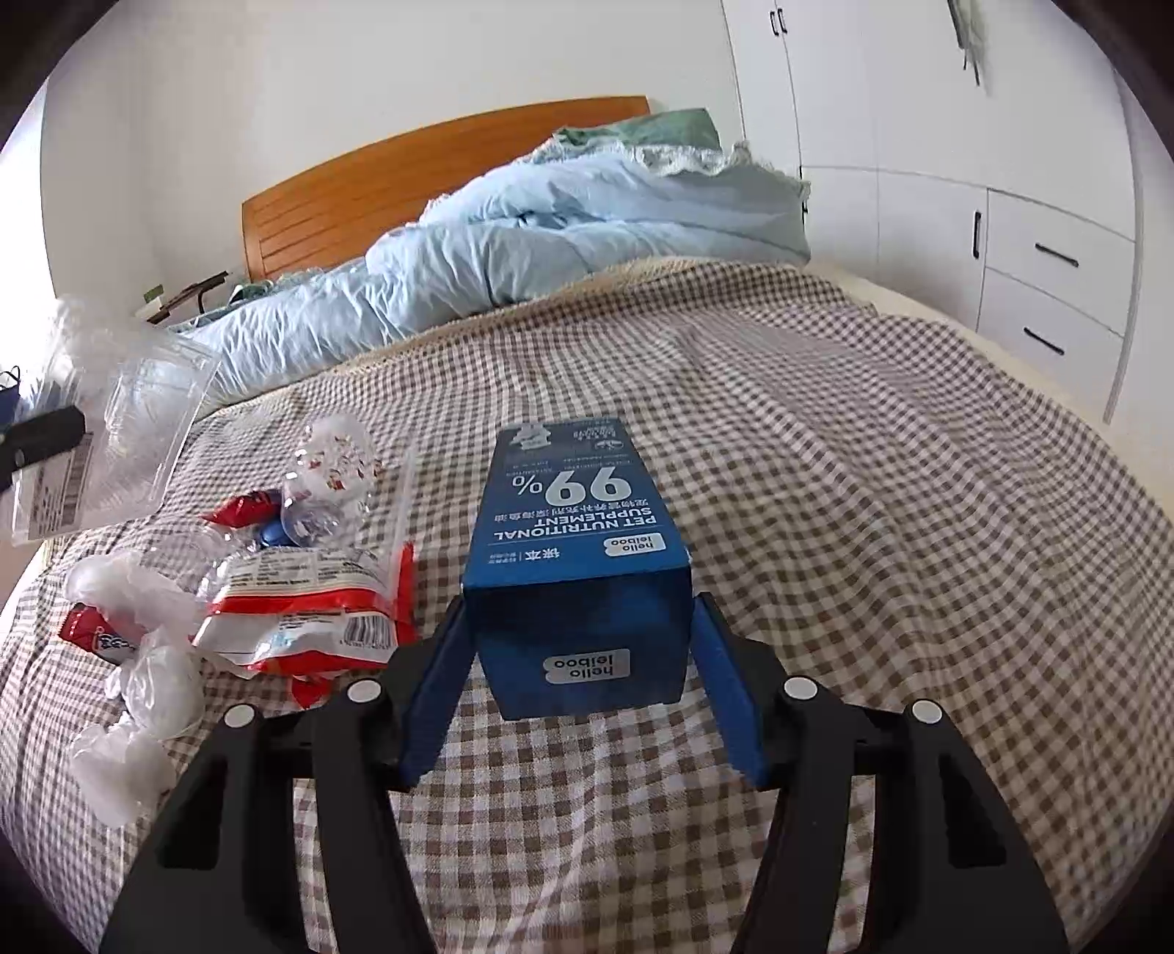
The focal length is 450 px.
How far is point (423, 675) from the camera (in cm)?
7.8
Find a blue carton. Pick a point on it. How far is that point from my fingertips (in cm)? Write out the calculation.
Where the fingertips would meet: pixel (588, 611), depth ≈ 12.9 cm
Blue carton: pixel (577, 571), depth ≈ 10.7 cm
Forward = object depth - fingertip depth = 10.7 - 12.9 = -2.2 cm
Right of the fingertips ≈ -0.3 cm
Down from the fingertips ≈ -1.6 cm
Distance = sqrt(forward^2 + right^2 + down^2) = sqrt((-2.2)^2 + (-0.3)^2 + (-1.6)^2) = 2.7 cm
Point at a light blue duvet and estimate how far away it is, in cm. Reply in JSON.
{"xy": [486, 233], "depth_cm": 51.3}
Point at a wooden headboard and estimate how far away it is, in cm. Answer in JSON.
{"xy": [323, 216], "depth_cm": 133.7}
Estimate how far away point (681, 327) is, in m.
0.503
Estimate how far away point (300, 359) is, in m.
0.584
